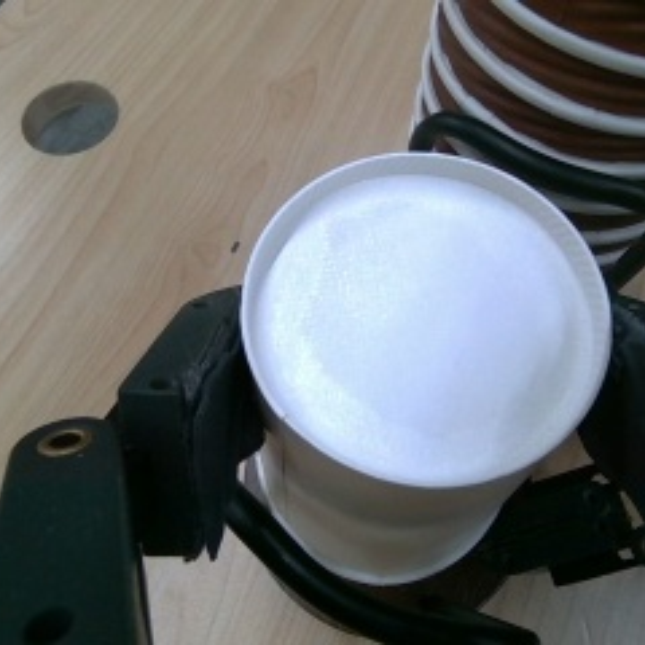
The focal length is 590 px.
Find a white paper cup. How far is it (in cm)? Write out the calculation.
Pixel: (423, 315)
Edges: (265, 236), (532, 466)
Apparent size = √((532 − 265)² + (466 − 236)²) = 352 px
Physical size ≈ 4.9 cm
Distance from the camera = focal length × physical size / apparent size = 590 × 4.9 / 352 = 8.2 cm
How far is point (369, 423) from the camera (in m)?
0.077
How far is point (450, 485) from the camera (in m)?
0.074
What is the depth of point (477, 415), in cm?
7.8
